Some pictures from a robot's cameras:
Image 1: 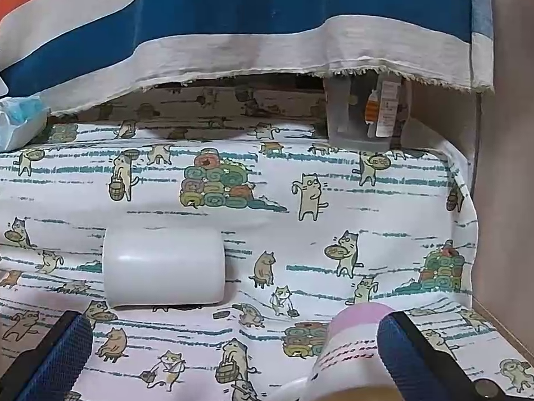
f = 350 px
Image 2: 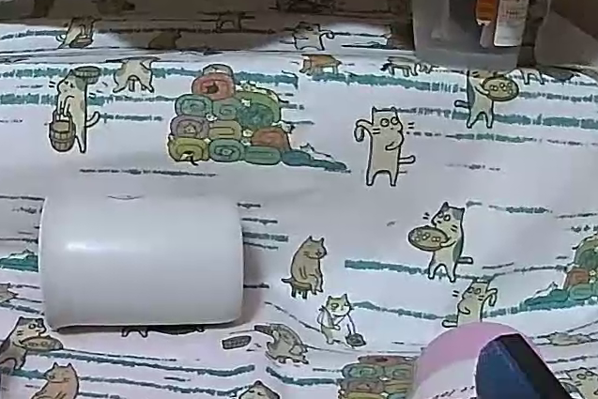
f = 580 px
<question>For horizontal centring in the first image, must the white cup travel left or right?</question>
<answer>Right.</answer>
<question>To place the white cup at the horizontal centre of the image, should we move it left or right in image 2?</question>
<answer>Right.</answer>
